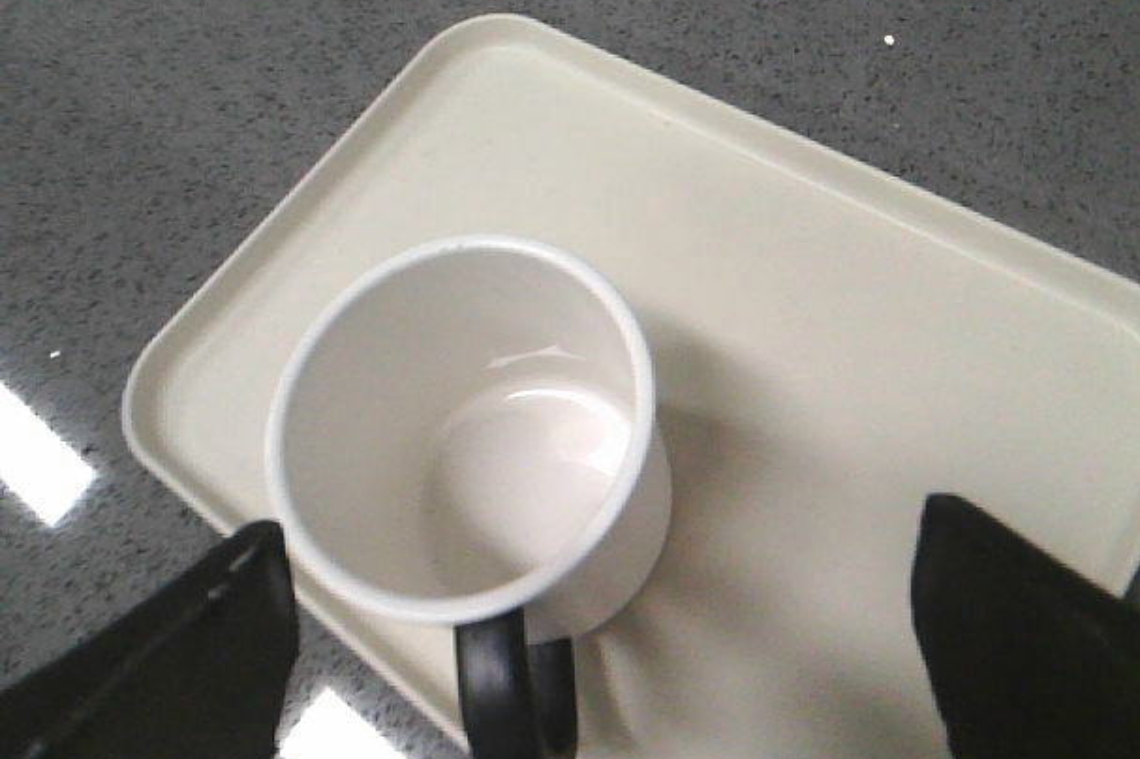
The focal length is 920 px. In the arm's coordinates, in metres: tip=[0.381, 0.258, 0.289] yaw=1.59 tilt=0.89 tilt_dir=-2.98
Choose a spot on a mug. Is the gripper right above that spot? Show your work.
Mug: at (470, 480)
Spot straight below the gripper: (728, 727)
Gap right in the picture ≈ -0.077 m
Gap up in the picture ≈ 0.077 m
Picture right, in the arm's axes = (cos(yaw), sin(yaw)) = (cos(1.59), sin(1.59)) = (-0.019, 1.000)
Picture up, in the arm's axes = (-sin(yaw), cos(yaw)) = (-1.000, -0.019)
Move = gap right × picture right + gap up × picture up = -0.077 × (-0.019, 1.000) + 0.077 × (-1.000, -0.019) = (-0.076, -0.078) m
New position = tip + move = (0.381, 0.258) + (-0.076, -0.078) = (0.305, 0.180) m
Distance to move = √((-0.076)² + (-0.078)²) = 0.109 m
Lined up (within 0.02 m)? 0.109 ≥ 0.02, so no
